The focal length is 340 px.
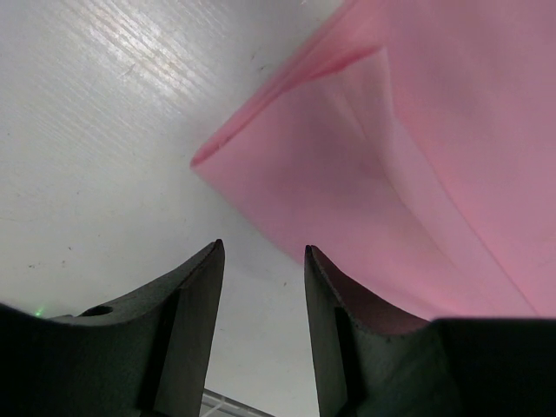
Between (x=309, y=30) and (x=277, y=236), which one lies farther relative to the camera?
(x=277, y=236)

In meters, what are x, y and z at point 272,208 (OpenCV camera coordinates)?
(-0.003, -0.002, 0.231)

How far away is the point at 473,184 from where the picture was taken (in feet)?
0.74

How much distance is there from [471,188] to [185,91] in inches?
7.59

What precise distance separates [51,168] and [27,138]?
0.02m

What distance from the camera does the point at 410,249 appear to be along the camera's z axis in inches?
9.99

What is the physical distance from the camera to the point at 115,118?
0.19m

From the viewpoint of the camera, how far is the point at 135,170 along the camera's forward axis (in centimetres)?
21.0

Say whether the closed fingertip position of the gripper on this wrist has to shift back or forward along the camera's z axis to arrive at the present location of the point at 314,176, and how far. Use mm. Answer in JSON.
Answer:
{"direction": "forward", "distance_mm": 69}

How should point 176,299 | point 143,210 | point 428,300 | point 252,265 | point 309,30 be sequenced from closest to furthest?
point 176,299 < point 309,30 < point 143,210 < point 252,265 < point 428,300

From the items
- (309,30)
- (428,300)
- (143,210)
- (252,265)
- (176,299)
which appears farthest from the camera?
(428,300)

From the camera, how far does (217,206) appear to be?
22.8 centimetres

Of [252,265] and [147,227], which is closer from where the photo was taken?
[147,227]

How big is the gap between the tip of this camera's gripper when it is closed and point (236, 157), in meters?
0.08

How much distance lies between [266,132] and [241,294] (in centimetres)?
14.0

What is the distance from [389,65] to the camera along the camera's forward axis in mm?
179

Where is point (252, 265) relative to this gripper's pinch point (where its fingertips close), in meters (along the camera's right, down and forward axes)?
(-0.013, 0.024, 0.110)

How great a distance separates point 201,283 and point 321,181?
131 millimetres

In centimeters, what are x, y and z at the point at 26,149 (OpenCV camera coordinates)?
(-14.7, -3.6, 19.8)

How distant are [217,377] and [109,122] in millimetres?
266

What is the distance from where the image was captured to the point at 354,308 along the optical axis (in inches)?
3.14

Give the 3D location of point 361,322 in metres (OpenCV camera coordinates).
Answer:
(0.017, 0.022, 0.068)

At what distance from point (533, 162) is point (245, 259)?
209 millimetres

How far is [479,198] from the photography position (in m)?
0.23

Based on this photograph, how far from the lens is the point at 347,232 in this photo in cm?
24.6

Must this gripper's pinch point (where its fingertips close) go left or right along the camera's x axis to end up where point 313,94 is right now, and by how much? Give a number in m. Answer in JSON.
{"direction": "right", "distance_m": 0.026}
